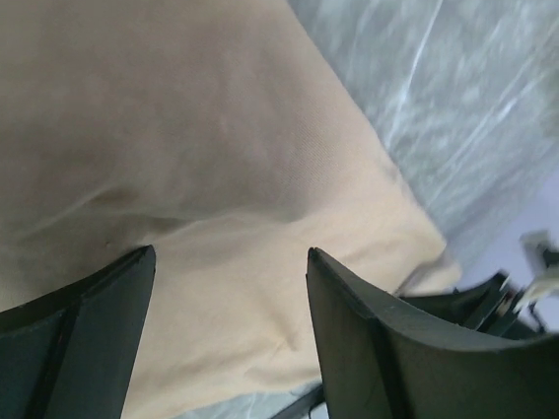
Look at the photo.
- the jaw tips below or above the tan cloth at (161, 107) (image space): Below
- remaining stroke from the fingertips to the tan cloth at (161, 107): 1.3 centimetres
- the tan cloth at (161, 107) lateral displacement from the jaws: Left by 1.8 centimetres
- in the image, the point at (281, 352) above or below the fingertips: Below
